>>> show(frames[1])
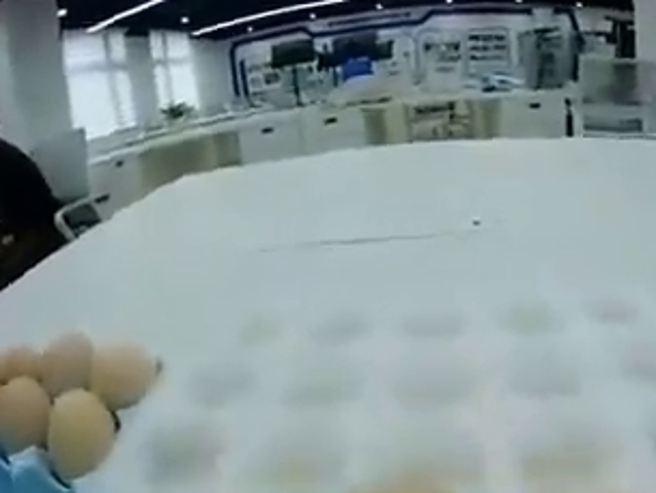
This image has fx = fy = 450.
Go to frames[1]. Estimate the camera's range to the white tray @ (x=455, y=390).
195 mm
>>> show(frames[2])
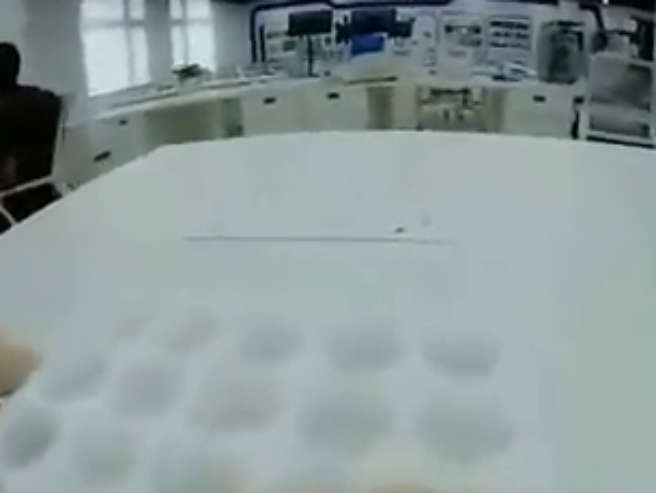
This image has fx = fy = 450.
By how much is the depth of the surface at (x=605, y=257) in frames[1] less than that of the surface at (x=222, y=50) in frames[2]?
5939 mm
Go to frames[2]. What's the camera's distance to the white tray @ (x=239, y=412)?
209 mm
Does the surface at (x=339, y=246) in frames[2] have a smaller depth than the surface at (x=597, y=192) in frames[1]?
yes
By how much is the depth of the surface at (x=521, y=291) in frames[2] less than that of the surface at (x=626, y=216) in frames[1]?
92 mm
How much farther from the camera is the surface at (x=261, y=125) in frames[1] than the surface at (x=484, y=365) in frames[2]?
2494 mm
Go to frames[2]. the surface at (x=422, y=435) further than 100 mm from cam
yes
